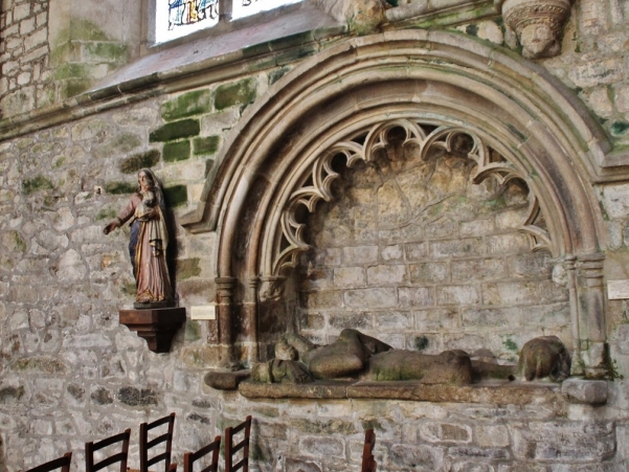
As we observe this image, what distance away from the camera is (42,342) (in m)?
6.07

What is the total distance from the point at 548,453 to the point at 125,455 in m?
2.46

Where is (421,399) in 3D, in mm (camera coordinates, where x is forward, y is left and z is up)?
(4062, -637, -974)

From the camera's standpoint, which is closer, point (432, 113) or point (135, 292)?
point (432, 113)

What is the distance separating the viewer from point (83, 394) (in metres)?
5.73

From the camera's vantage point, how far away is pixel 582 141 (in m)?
3.70

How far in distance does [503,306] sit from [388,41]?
1.88m

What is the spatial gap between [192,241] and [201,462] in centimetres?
161

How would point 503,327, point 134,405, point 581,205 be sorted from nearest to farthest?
point 581,205 → point 503,327 → point 134,405

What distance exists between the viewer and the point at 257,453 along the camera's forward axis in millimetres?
4649

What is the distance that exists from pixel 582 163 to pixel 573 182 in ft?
0.37

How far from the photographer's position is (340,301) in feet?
16.9

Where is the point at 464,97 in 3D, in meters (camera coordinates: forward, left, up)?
(4.19, -0.92, 0.85)

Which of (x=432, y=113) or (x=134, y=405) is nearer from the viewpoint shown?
(x=432, y=113)

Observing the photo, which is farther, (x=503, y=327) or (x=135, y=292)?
(x=135, y=292)

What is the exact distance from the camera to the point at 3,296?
6.40 meters

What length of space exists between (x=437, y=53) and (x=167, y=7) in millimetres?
3327

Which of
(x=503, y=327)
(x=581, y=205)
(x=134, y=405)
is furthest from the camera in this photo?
(x=134, y=405)

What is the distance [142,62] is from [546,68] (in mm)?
3708

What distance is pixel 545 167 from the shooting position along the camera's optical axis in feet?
12.7

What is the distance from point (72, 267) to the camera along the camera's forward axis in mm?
5847

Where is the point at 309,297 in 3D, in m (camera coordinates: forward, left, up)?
(5.26, 0.04, -0.47)

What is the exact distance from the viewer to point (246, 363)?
4914 mm
